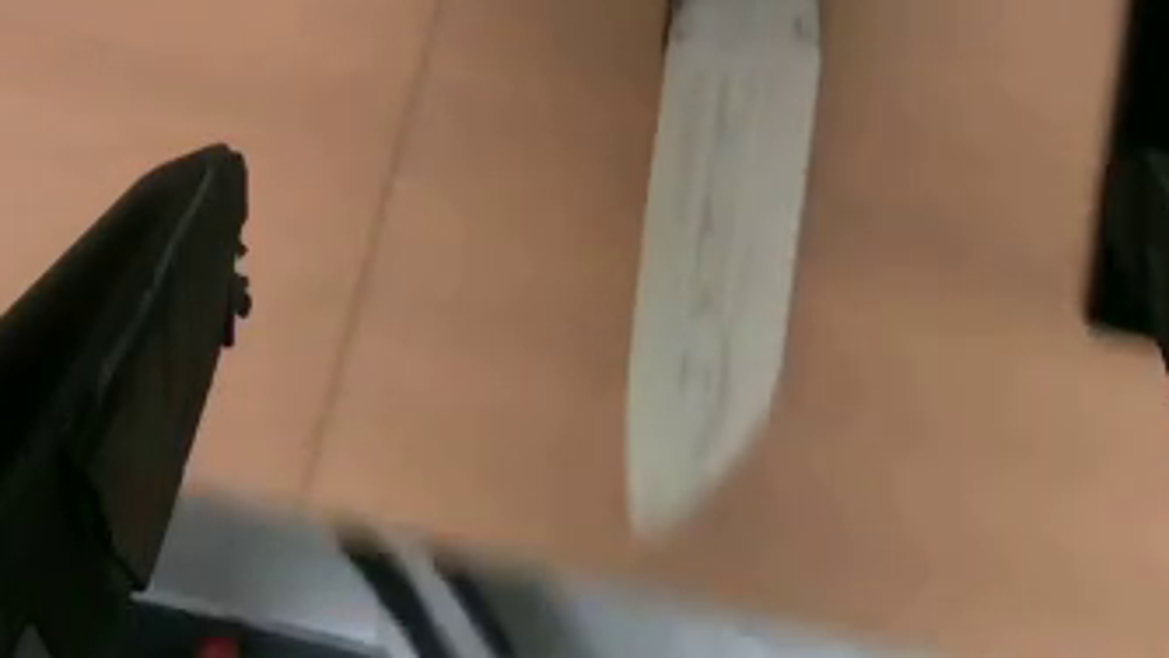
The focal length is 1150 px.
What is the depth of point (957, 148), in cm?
33.0
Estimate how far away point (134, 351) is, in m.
0.092
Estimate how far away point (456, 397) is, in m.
0.316
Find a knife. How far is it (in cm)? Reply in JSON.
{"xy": [736, 169], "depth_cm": 31.7}
